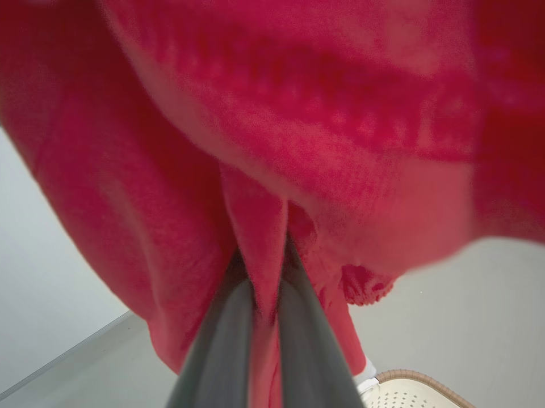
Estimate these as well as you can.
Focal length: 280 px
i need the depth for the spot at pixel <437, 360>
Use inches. 20.9
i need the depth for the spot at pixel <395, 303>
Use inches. 25.0
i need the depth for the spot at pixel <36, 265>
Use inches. 19.9
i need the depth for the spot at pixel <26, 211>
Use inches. 19.3
